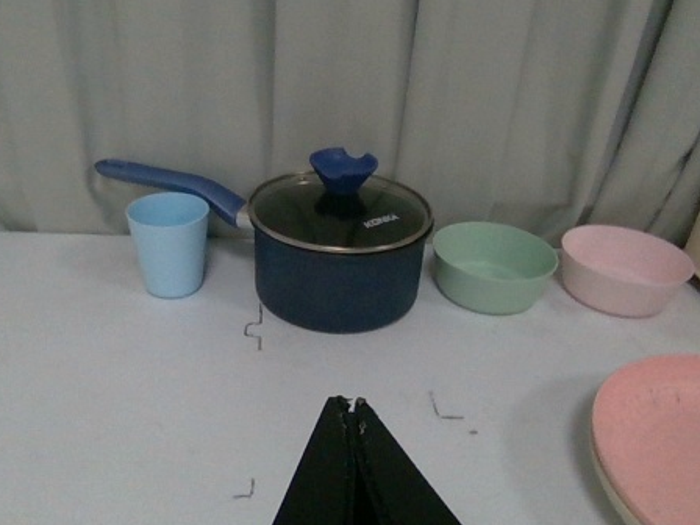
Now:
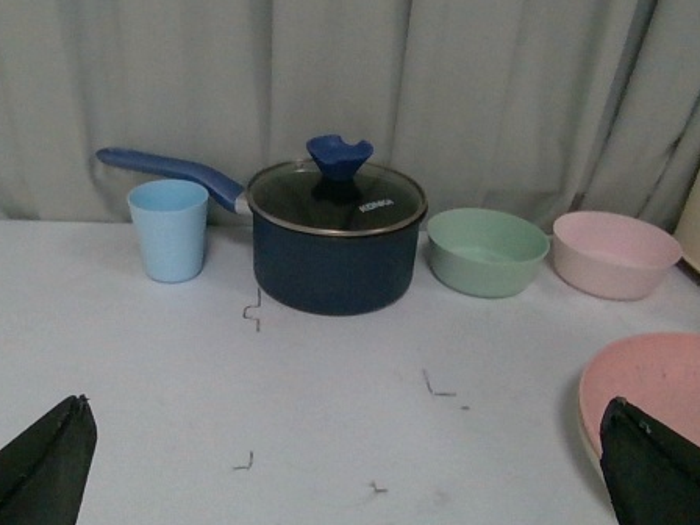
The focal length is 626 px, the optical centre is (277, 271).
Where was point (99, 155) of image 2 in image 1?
[97, 167]
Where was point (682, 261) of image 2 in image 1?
[694, 278]
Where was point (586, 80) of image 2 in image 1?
[596, 92]
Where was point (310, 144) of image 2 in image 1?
[313, 158]
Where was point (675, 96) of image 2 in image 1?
[687, 108]
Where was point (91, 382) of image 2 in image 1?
[88, 403]
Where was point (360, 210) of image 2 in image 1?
[364, 225]
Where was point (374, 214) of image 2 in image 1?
[378, 230]
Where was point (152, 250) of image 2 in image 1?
[151, 265]
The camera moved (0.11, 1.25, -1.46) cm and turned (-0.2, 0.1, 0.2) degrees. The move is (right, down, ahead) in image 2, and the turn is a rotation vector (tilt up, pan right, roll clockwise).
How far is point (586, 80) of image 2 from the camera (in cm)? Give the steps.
Same point in image 1: (596, 92)
Lens distortion: small
Without the rotation = (596, 92) rotated by (0.2, -0.1, -0.2) degrees = (594, 89)
Parallax in y = 89 - 80 = 9 px, too small to triangulate
Depth ~ 60.3 cm
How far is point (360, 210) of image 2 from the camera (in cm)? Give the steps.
Same point in image 1: (364, 225)
Lens distortion: small
Without the rotation = (364, 225) rotated by (0.2, -0.1, -0.2) degrees = (363, 223)
Parallax in y = 223 - 210 = 13 px
Pixels from centre = 223 - 271 = -48 px
Depth = (focal length * move down - pixels from centre * move ahead) / parallax = (626 * 1.25 - (-48) * (-1.46)) / 13 = (782.5 - 70.08) / 13 = 712.42 / 13 = 54.8 cm
